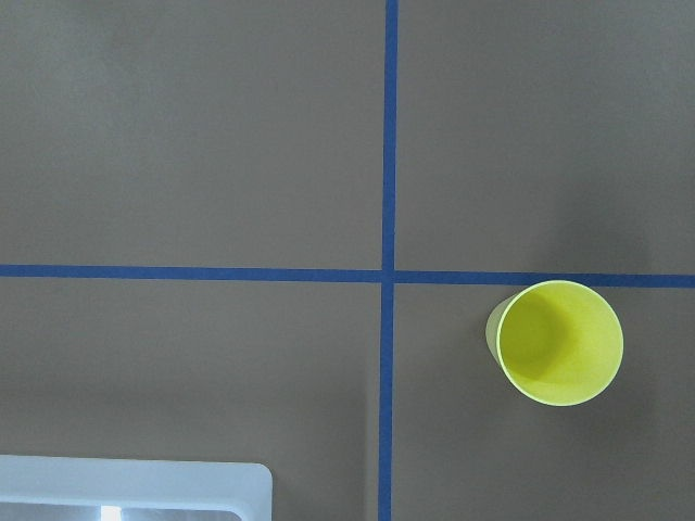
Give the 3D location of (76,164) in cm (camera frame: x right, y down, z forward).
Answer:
(-22.7, -8.3, 42.2)

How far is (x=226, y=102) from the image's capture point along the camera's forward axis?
1.370ft

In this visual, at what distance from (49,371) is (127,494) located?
15.5cm

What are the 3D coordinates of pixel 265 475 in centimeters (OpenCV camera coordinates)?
(-6.2, 15.9, 37.8)

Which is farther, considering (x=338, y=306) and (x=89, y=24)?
(x=89, y=24)

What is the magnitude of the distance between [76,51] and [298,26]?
0.190 meters

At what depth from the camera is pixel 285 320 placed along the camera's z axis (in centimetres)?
40.4

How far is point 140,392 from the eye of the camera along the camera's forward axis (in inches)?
16.02

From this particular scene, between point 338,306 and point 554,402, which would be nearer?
point 554,402

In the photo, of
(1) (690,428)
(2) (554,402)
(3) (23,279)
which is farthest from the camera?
(3) (23,279)

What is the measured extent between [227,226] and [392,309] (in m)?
0.150

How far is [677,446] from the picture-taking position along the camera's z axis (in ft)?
1.249

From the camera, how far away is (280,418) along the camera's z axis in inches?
15.71

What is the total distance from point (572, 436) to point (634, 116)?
255 mm

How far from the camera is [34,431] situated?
41.0 cm

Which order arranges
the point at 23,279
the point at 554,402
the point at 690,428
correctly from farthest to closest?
the point at 23,279
the point at 690,428
the point at 554,402

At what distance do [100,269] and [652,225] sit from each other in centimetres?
44.2

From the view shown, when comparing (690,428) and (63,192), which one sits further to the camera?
(63,192)

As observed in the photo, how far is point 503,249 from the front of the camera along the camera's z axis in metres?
0.397

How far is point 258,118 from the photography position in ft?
1.362

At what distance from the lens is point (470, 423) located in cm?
39.1

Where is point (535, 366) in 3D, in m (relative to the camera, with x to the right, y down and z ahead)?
(0.144, 0.079, 0.386)

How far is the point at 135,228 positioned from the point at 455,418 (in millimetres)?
299
